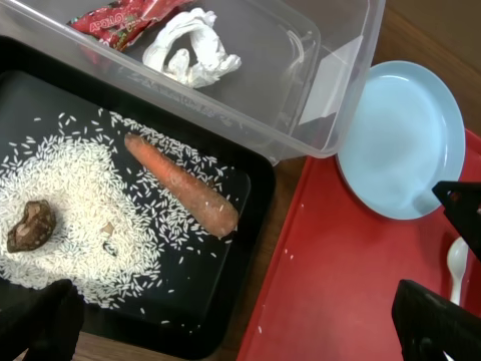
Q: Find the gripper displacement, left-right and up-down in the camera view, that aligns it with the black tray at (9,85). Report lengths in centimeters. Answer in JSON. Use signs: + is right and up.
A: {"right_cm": -19.8, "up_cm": 2.4}
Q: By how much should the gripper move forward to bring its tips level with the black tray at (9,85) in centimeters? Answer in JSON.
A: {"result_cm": 21.6}
